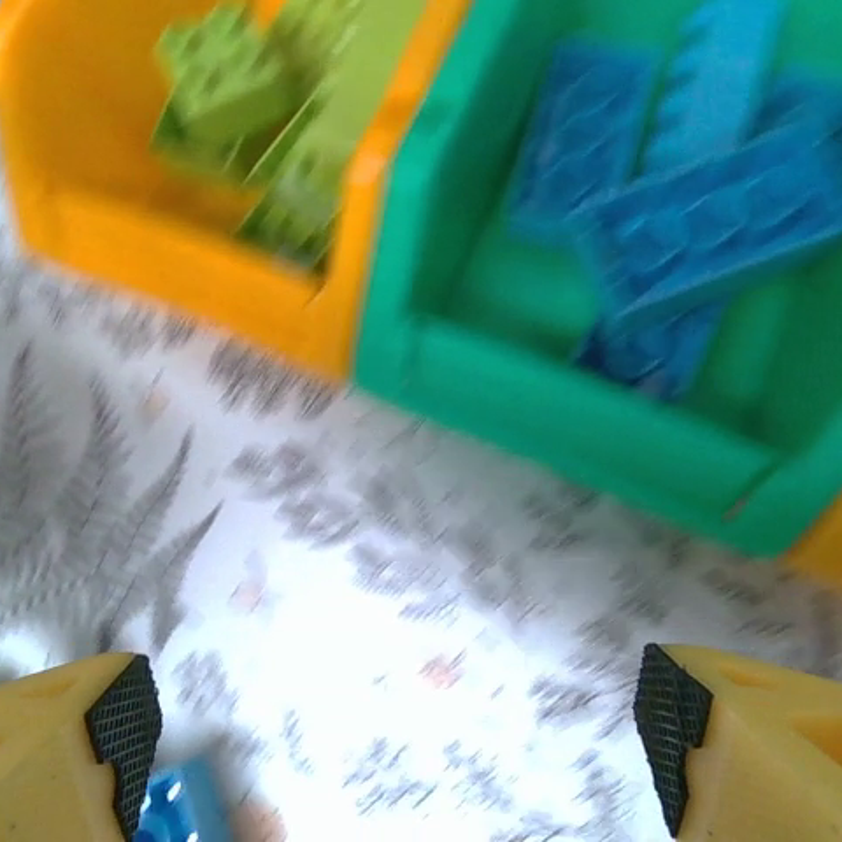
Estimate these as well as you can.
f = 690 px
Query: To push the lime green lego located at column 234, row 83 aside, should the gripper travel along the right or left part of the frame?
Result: left
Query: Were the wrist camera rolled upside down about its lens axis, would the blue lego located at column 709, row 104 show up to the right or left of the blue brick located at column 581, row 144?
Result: left
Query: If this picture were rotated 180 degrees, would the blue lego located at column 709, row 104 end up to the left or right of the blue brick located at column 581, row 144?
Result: left
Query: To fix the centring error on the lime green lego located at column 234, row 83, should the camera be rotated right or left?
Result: left
